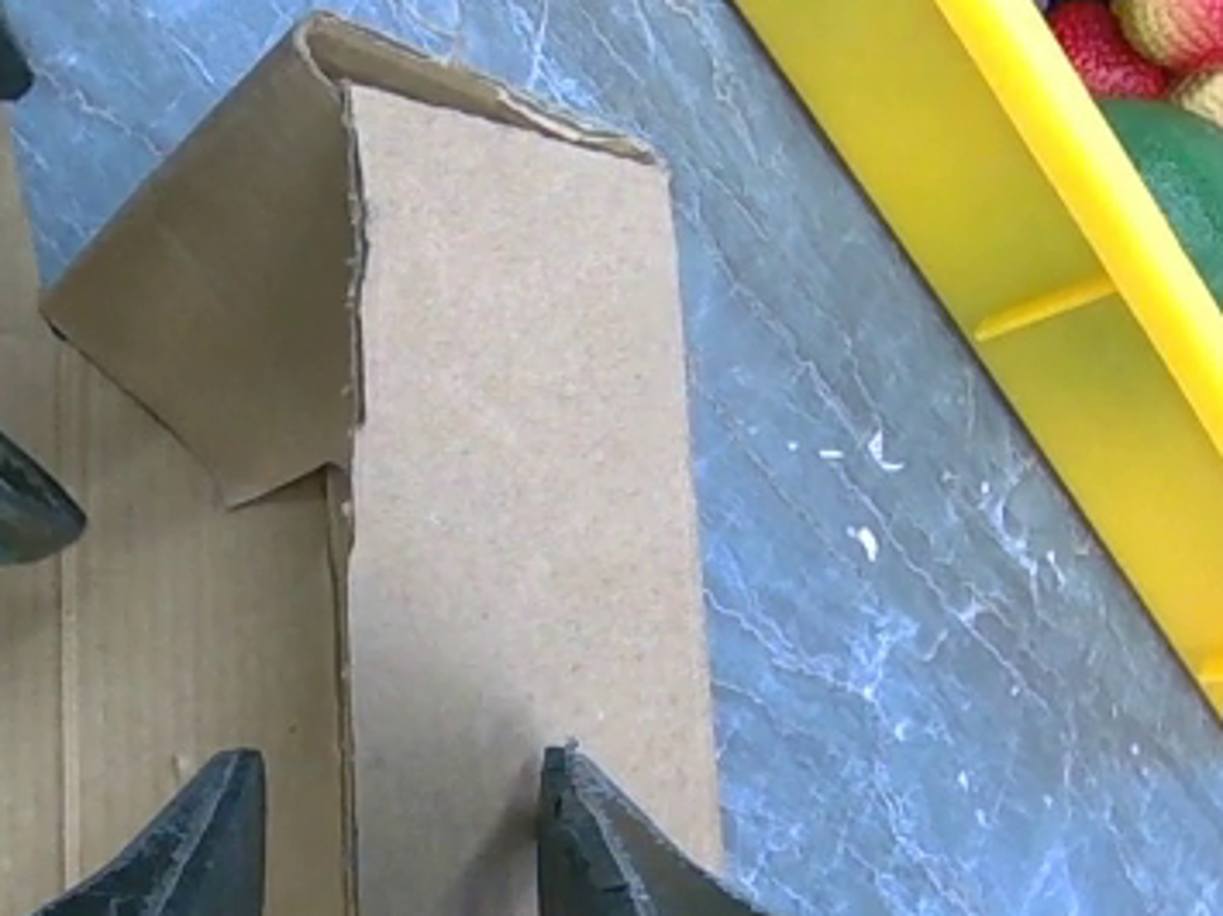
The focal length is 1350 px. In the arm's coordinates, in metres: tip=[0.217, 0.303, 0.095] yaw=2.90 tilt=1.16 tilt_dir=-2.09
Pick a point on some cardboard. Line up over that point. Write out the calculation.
Cardboard: pixel (391, 556)
Where the gripper would land: (397, 790)
Offset right in the image ≈ -0.005 m
Offset up in the image ≈ 0.025 m
Image right, in the arm's axes = (cos(yaw), sin(yaw)) = (cos(2.90), sin(2.90)) = (-0.971, 0.239)
Image up, in the arm's axes = (-sin(yaw), cos(yaw)) = (-0.239, -0.971)
Move = offset right × image right + offset up × image up = -0.005 × (-0.971, 0.239) + 0.025 × (-0.239, -0.971) = (-0.001, -0.025) m
Target = tip + move = (0.217, 0.303) + (-0.001, -0.025) = (0.216, 0.278) m
Distance to move = √((-0.001)² + (-0.025)²) = 0.025 m
Lined up already (within 0.02 m)? 0.025 ≥ 0.02, so no
